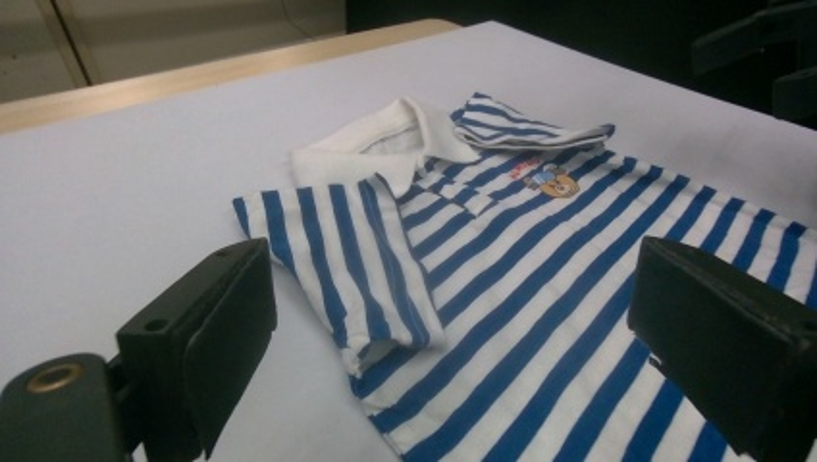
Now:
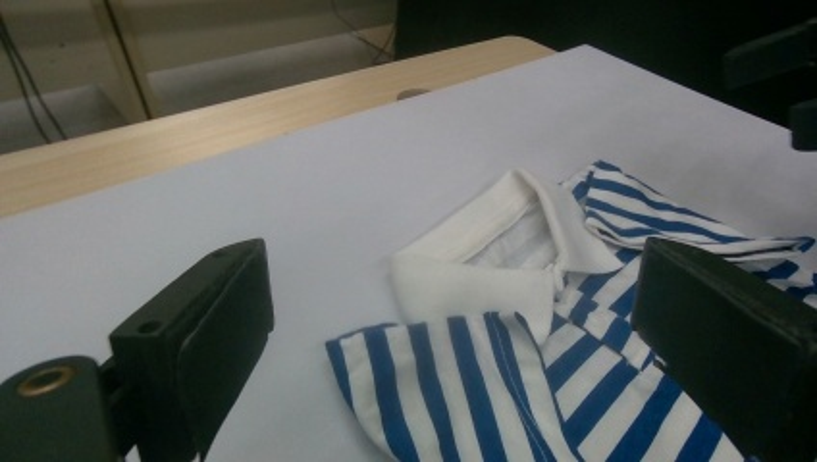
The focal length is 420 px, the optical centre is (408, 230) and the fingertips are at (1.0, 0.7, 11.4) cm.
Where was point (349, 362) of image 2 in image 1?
[249, 209]
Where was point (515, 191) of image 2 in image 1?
[401, 112]
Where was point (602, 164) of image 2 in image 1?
[477, 95]
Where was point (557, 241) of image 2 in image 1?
[424, 139]
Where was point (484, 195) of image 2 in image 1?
[374, 114]
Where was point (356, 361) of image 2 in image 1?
[254, 208]
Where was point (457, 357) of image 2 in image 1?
[333, 206]
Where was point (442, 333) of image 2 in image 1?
[323, 194]
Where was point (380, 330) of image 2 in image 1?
[274, 190]
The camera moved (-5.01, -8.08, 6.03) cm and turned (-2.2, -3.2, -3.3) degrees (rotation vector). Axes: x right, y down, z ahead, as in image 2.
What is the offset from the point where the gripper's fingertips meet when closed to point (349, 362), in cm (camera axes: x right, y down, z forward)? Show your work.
Match in image 1: (249, 209)
Lens distortion: small
Corrected for the turn = (249, 209) rotated by (2.2, 3.2, 3.3) degrees = (277, 185)
Disparity in y = 185 - 362 = -177 px
Pixels from centre = 185 - 230 = -45 px
Depth = (focal length × move down - pixels from centre × move ahead) / disparity = (420 × (-8.08) - (-45) × 6.03) / (-177) = (-3393.6 - (-271.35)) / (-177) = -3122.25 / (-177) = 17.6 cm
Right of the camera = (x - centre x) × depth / focal length = (349 - 408) × 17.6 / 420 = -2.5 cm
Down from the camera = (y - centre y) × depth / focal length = (362 - 230) × 17.6 / 420 = 5.5 cm
From the fingertips = (right, down, depth) - fingertips = (-2.5, 5.5, 17.6) - (1.0, 0.7, 11.4) = (-3.5, 4.8, 6.2) cm
Between the fingers? no
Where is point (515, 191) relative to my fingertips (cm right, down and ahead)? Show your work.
Match in image 1: (401, 112)
Lens distortion: small
Corrected for the turn = (401, 112) rotated by (2.2, 3.2, 3.3) degrees = (432, 95)
Disparity in y = 95 - 191 = -96 px
Pixels from centre = 95 - 230 = -135 px
Depth = (focal length × move down - pixels from centre × move ahead) / disparity = (420 × (-8.08) - (-135) × 6.03) / (-96) = (-3393.6 - (-814.05)) / (-96) = -2579.55 / (-96) = 26.9 cm
Right of the camera = (x - centre x) × depth / focal length = (515 - 408) × 26.9 / 420 = 6.9 cm
Down from the camera = (y - centre y) × depth / focal length = (191 - 230) × 26.9 / 420 = -2.5 cm
From the fingertips = (right, down, depth) - fingertips = (6.9, -2.5, 26.9) - (1.0, 0.7, 11.4) = (5.9, -3.2, 15.5) cm
Between the fingers? no
